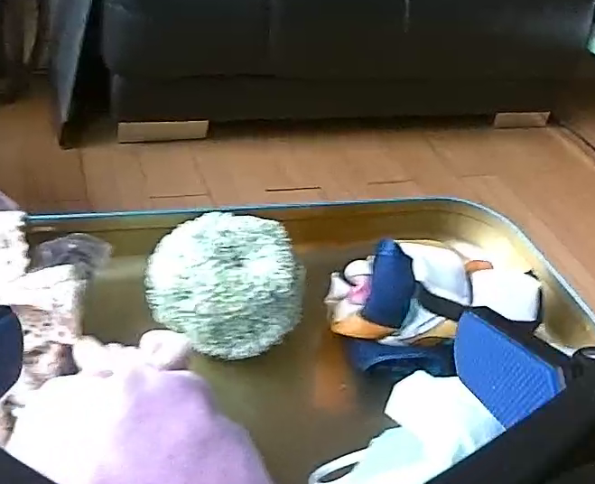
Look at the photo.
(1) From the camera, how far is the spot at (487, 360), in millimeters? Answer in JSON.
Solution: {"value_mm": 125}
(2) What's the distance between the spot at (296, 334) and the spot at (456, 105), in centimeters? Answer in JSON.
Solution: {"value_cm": 103.5}
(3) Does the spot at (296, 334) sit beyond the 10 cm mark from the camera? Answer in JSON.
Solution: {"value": true}
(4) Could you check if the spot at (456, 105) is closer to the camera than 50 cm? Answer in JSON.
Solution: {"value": false}
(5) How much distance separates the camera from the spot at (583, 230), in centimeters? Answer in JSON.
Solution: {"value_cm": 108.3}
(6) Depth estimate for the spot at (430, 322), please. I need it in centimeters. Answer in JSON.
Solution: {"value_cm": 27.2}
